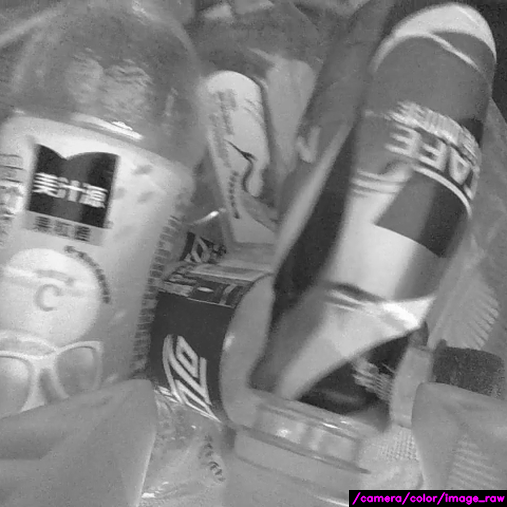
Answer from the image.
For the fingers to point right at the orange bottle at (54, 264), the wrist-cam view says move up.
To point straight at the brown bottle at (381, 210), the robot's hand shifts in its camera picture up.
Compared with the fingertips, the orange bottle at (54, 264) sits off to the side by 6 cm left.
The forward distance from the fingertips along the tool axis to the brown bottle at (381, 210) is 3 cm.
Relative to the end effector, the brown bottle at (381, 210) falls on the right.
